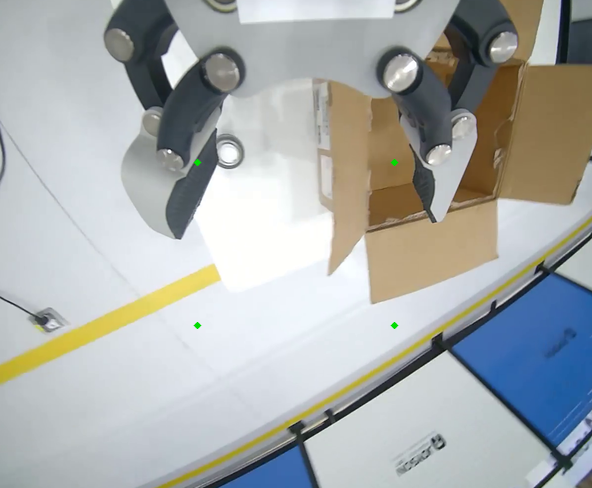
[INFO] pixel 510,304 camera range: 7 feet
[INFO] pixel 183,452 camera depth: 5 feet
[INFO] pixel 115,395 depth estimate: 4 feet
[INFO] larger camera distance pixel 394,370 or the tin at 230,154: pixel 394,370
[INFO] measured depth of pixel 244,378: 5 feet
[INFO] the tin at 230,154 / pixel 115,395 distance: 5 feet
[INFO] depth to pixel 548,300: 7 feet
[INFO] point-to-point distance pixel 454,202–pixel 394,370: 7 feet
